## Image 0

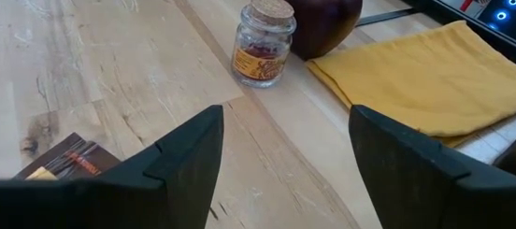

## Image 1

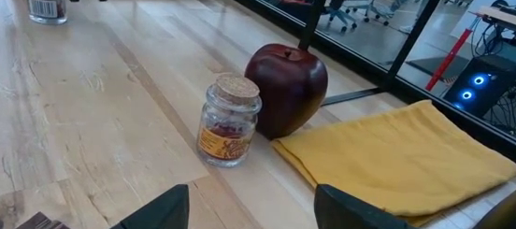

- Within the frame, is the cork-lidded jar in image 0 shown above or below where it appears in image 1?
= above
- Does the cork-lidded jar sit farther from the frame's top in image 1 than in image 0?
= yes
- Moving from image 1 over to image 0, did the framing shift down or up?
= down
